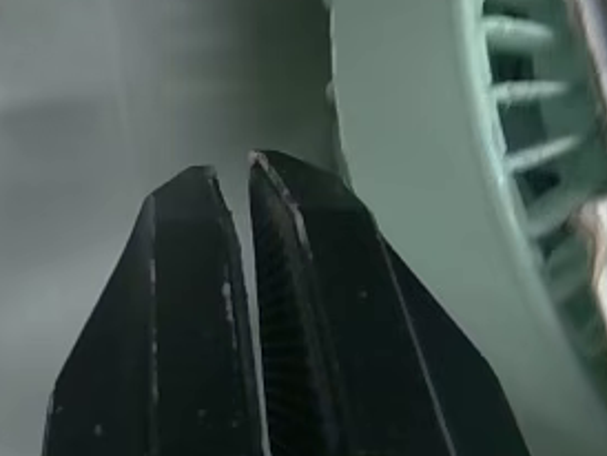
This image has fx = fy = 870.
If I drew a straight line from the fan located at (428, 131) to pixel (444, 65), how long would it be (centimetres)?
-> 0.8 centimeters
If I drew a straight line from pixel (519, 107) to pixel (439, 127), how long would it be (centimetres)?
-> 1.0 centimeters
If I drew a straight line from pixel (559, 140) to pixel (541, 339), how long would it be?
A. 2.3 centimeters
B. 3.4 centimeters
-> A. 2.3 centimeters
If I drew a straight line from pixel (153, 282) to pixel (118, 94), how long would it be?
A. 8.8 centimeters
B. 15.4 centimeters
-> A. 8.8 centimeters
Could you estimate how far the fan located at (428, 131) is from the camera?
A. 10.9 centimeters
B. 22.0 centimeters
-> A. 10.9 centimeters
How much extra distance from the camera does pixel (118, 94) have compared with pixel (541, 339)?
A. 4.7 centimeters
B. 3.1 centimeters
-> A. 4.7 centimeters
